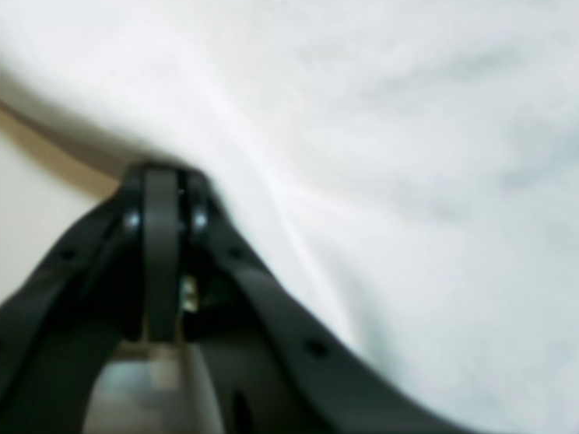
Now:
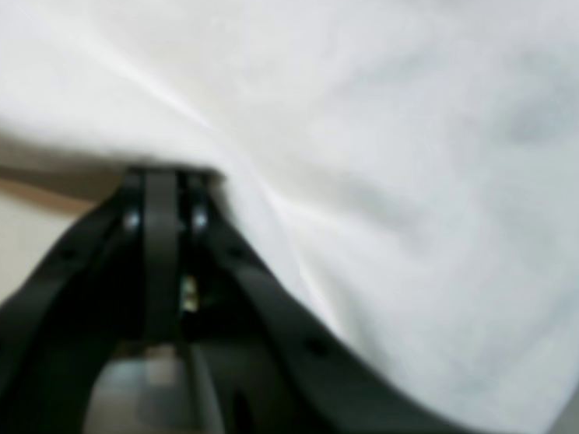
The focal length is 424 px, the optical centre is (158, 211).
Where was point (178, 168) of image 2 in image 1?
moved
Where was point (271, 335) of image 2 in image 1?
on the gripper
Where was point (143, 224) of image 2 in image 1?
on the gripper
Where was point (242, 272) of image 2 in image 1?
on the gripper
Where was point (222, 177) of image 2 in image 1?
moved
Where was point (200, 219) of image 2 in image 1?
on the gripper
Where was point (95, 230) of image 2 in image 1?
on the gripper
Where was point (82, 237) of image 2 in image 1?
on the gripper
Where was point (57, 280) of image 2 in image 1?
on the gripper
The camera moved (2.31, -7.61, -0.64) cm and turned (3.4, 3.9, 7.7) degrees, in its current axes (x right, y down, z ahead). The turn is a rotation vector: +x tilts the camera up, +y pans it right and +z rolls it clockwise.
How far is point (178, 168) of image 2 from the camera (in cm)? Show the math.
Same point in image 1: it moved, so can't triangulate
Estimated depth ≈ 11.1 cm
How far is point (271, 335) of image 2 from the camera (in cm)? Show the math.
Same point in image 1: it moves with the camera, so can't triangulate
Estimated depth ≈ 6.5 cm
